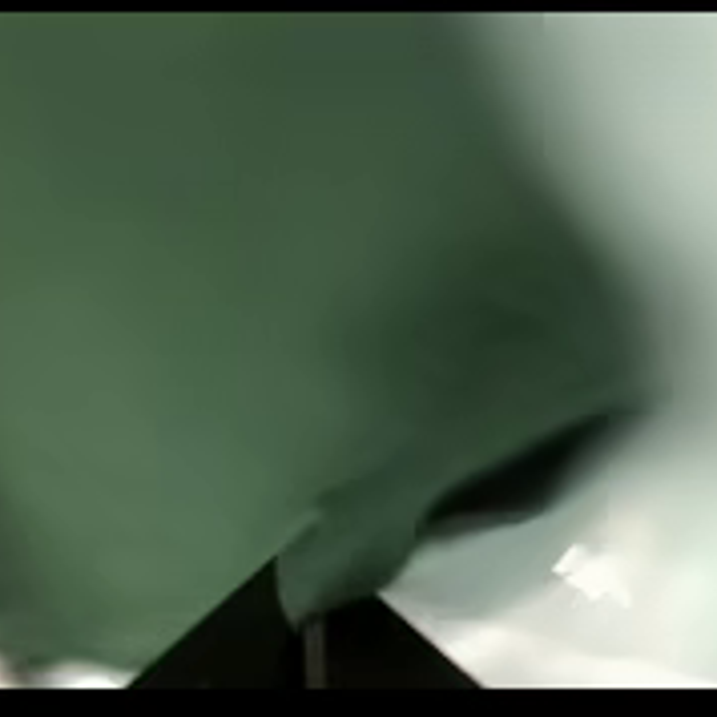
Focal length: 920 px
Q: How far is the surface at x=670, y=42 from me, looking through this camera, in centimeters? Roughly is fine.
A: About 13 cm.
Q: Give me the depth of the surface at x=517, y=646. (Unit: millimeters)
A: Its depth is about 203 mm.
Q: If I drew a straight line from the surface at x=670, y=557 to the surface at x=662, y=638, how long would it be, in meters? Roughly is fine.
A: It's about 0.02 m.
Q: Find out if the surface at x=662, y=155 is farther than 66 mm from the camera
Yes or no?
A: yes
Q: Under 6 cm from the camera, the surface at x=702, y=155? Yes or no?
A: no
